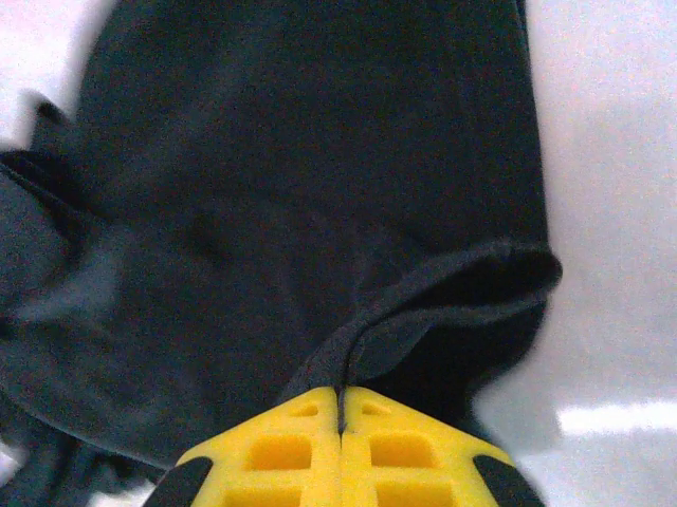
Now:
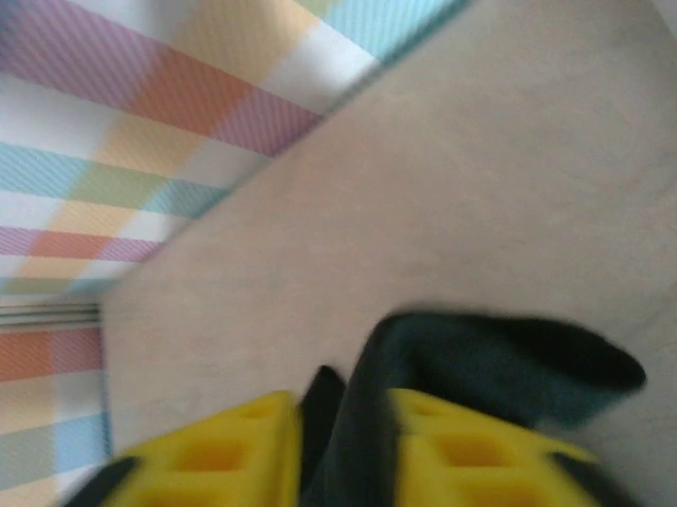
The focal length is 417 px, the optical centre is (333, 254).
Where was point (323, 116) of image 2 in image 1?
out of view
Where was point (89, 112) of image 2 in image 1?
out of view
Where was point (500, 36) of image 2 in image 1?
out of view
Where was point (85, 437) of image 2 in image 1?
out of view
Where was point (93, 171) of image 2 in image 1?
out of view
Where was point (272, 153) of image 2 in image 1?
out of view
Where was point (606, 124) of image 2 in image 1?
out of view
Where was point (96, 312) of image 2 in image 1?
out of view
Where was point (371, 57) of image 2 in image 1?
out of view
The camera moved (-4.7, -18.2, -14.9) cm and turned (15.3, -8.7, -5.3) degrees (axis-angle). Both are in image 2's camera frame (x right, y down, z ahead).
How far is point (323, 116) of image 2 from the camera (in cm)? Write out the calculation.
Match in image 1: out of view, so can't triangulate
Depth ≈ 45.2 cm
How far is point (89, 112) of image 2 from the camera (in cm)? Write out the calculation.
Match in image 1: out of view, so can't triangulate
Depth ≈ 37.1 cm
